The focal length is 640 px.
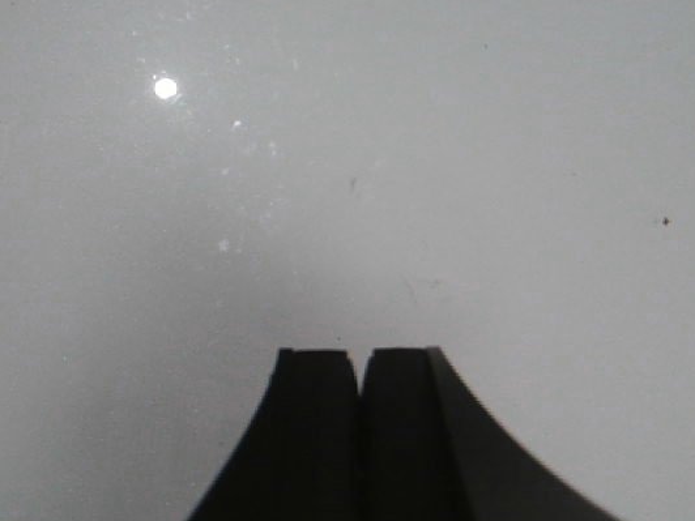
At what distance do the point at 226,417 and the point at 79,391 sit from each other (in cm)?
6.3

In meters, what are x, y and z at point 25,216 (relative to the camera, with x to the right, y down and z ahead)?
(-0.148, -0.021, 0.298)

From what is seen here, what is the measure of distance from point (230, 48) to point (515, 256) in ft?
0.582

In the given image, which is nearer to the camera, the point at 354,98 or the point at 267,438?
the point at 267,438

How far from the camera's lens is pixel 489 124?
1.054ft

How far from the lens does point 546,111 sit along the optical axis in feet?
1.065

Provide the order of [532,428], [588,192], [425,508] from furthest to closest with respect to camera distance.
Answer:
[588,192], [532,428], [425,508]

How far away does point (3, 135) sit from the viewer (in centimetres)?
30.9

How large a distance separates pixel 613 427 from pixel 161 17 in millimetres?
293

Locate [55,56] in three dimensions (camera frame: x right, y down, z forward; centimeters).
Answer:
(-14.7, -10.3, 32.2)

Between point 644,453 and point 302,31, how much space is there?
0.257m

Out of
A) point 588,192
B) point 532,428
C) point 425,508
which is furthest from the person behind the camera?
point 588,192

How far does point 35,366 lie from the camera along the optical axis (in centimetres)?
28.0

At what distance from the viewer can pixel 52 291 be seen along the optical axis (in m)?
0.289

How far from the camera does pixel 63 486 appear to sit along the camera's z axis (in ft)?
0.878

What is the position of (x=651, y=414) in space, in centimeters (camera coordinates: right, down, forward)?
(13.2, 6.6, 28.5)

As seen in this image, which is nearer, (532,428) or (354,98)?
(532,428)

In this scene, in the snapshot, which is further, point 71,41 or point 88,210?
point 71,41

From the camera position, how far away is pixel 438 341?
0.950ft

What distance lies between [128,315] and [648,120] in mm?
270

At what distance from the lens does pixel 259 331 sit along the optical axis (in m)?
0.288

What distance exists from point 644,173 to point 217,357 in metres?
0.223

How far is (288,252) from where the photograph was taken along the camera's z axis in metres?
0.298
